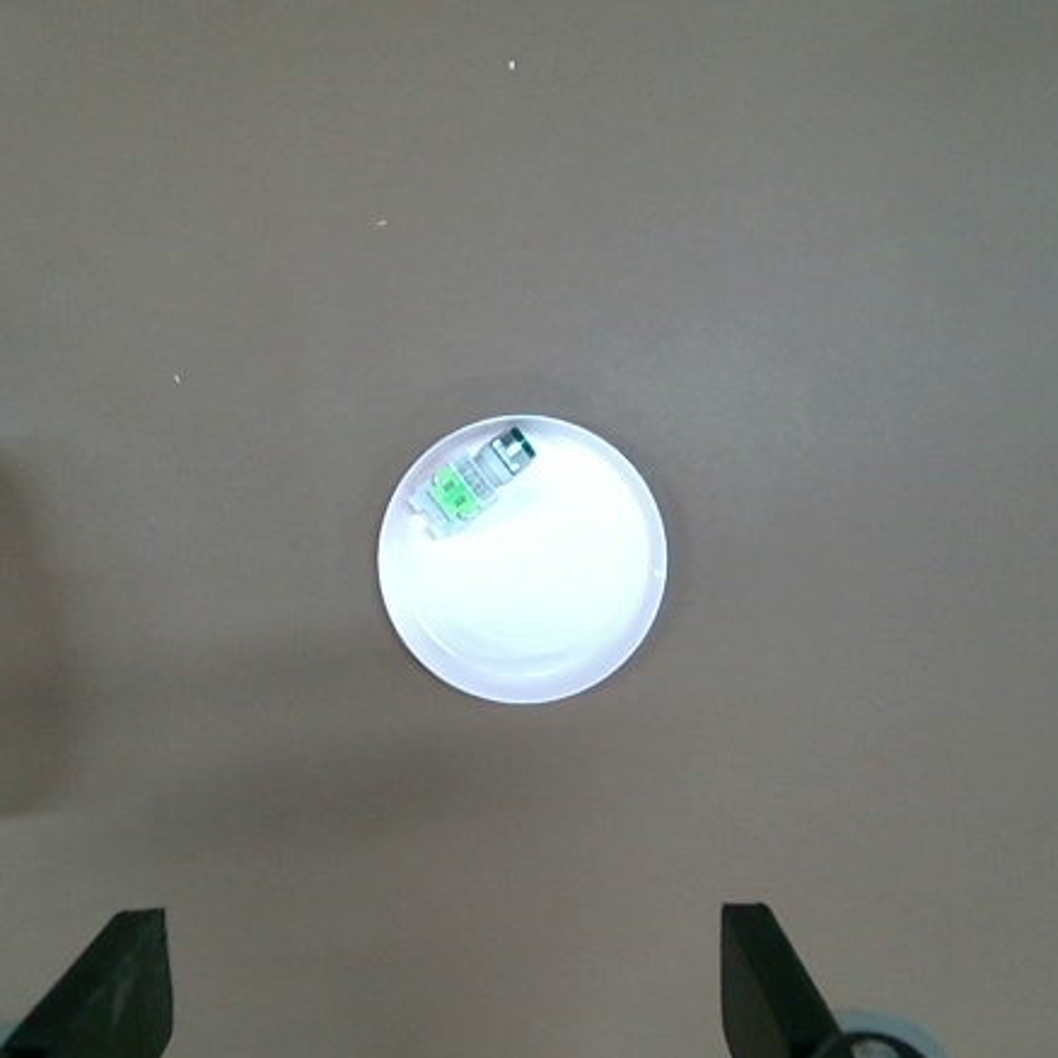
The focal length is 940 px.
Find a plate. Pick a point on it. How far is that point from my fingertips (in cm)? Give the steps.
Where the fingertips would meet: pixel (446, 923), depth ~ 16.4 cm
Plate: pixel (527, 605), depth ~ 61.5 cm
Forward = object depth - fingertip depth = 61.5 - 16.4 = 45.1 cm
Right of the fingertips ~ 2.4 cm
Down from the fingertips ~ -4.6 cm
Total distance = sqrt(forward**2 + right**2 + down**2) = sqrt(45.1**2 + 2.4**2 + (-4.6)**2) = 45.4 cm
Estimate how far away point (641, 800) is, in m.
0.626
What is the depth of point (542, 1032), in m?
0.641
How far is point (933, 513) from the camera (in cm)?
60.3
